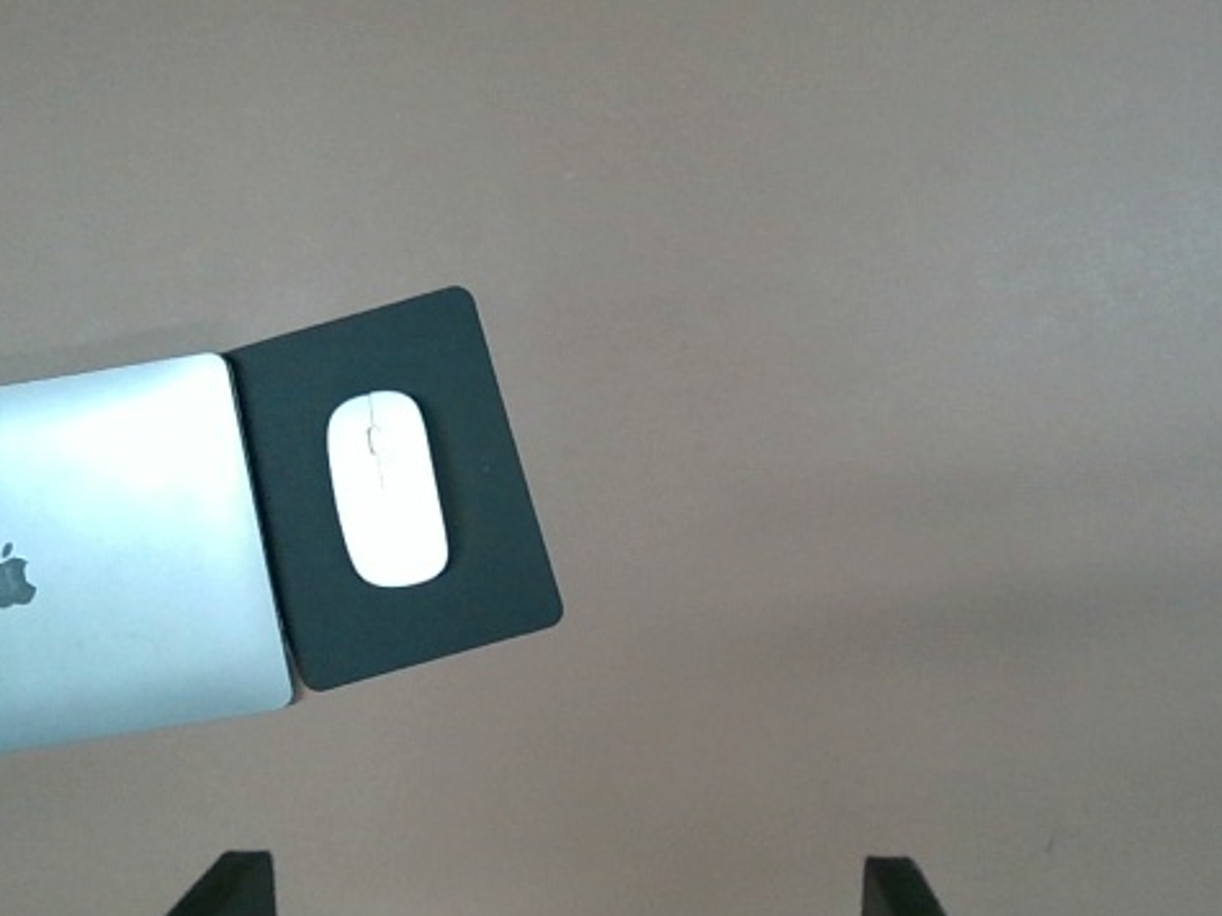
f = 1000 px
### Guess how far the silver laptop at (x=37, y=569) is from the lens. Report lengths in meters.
0.572 m

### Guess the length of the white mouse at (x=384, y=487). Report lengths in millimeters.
112 mm

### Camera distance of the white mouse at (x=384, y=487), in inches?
22.5 in

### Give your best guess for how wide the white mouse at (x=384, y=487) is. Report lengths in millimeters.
58 mm

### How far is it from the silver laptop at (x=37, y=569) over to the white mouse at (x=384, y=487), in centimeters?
20.7 cm

